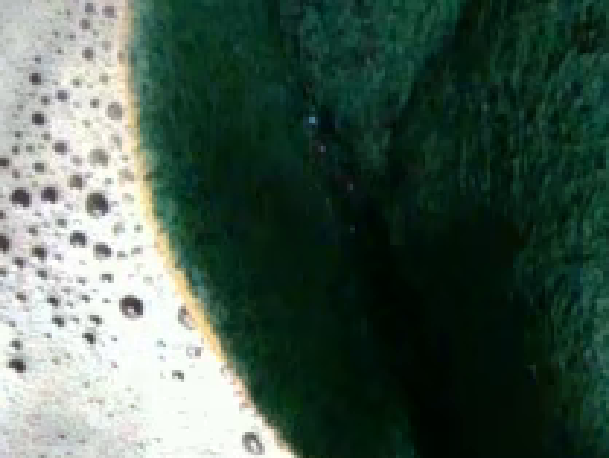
I want to know how far the green sponge at (520, 115) is from the camera. Roughly is fine. Tell me briefly.
Maybe 8 cm.

Tell me the distance between the spot at (330, 211) and the spot at (528, 342). Roughly is fine. Tell me briefly.
About 2 cm.

how far away is the spot at (493, 240) from the camera in this shot
Roughly is fine. Tell me briefly.
About 8 cm.

What's the distance from my viewpoint to the spot at (348, 123)? Roughly is fine. Tell me briefly.
It's roughly 8 cm from the lens.

